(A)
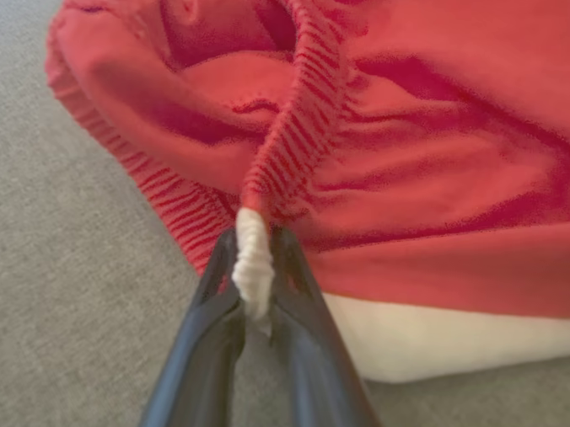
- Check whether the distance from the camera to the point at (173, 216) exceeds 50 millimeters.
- Yes.
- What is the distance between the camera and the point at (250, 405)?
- 93 millimeters.
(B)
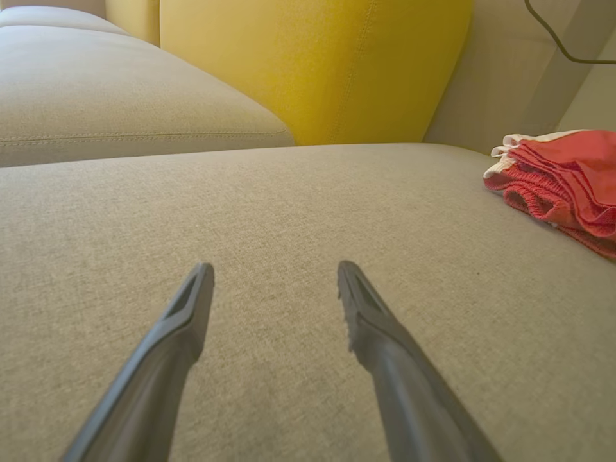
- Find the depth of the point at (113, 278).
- 133 millimeters.
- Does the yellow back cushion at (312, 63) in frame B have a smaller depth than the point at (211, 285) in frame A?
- No.
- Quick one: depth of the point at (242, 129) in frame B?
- 530 millimeters.
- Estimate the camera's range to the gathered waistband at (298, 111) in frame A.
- 110 millimeters.
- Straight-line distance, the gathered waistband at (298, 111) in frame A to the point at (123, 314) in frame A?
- 69 millimeters.
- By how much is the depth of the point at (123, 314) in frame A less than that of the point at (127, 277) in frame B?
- 35 millimeters.
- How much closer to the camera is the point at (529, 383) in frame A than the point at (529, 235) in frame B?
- 180 millimeters.
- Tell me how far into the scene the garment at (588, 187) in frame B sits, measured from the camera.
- 301 millimeters.
